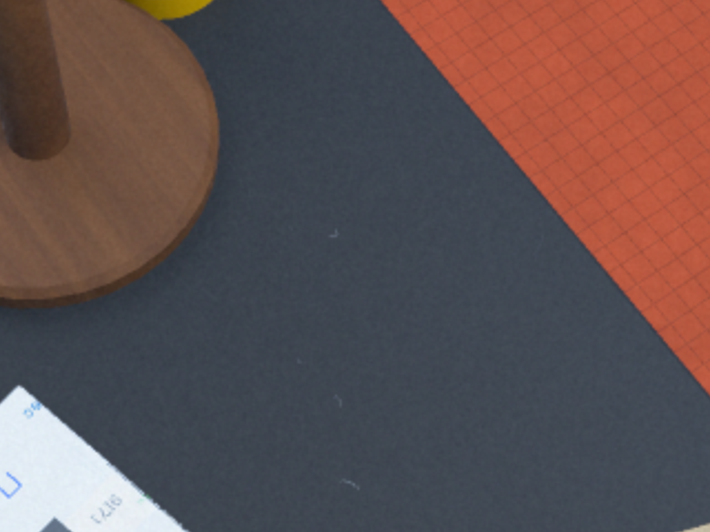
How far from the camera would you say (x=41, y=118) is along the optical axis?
0.648 meters

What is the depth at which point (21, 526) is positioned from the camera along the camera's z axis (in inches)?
22.33

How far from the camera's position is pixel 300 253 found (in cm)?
67.7

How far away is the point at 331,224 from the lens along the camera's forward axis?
68.2cm

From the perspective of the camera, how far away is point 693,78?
1.750 meters

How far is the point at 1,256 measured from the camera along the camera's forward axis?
657 mm

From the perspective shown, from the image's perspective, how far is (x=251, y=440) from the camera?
2.123 ft
